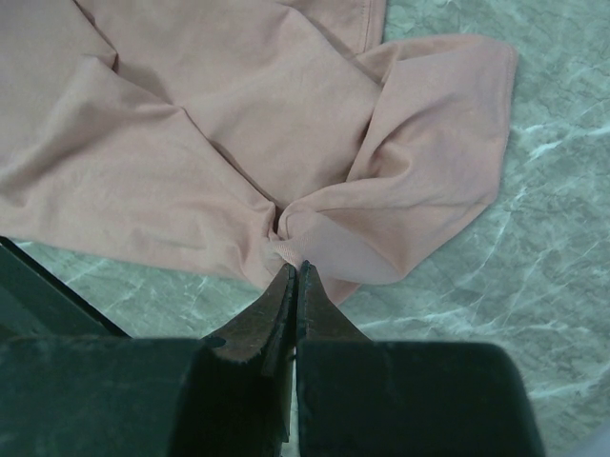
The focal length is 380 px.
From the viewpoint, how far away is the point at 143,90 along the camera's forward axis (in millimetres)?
271

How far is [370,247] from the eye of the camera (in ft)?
0.818

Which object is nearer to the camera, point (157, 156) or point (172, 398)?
point (172, 398)

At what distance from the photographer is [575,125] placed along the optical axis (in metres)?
0.249

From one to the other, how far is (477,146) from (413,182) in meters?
0.054

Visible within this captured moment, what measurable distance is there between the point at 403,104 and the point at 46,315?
34.5cm

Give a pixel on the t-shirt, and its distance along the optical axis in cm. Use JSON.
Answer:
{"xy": [191, 124], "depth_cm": 27.5}

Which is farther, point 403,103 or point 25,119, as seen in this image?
point 25,119

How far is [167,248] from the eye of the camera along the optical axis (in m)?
0.300

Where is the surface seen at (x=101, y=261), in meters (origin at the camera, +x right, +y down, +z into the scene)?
(-0.178, 0.029, 0.314)

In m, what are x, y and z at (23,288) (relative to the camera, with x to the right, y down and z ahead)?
(-0.255, 0.054, 0.327)

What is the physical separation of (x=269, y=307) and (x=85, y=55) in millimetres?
287

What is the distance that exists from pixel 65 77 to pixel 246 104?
15.1 centimetres

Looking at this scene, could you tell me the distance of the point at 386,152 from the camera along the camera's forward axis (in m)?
0.245

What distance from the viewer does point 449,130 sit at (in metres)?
0.245

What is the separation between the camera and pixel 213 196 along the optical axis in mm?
284

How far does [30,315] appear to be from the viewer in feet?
1.086

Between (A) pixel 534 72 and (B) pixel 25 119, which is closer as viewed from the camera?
(A) pixel 534 72
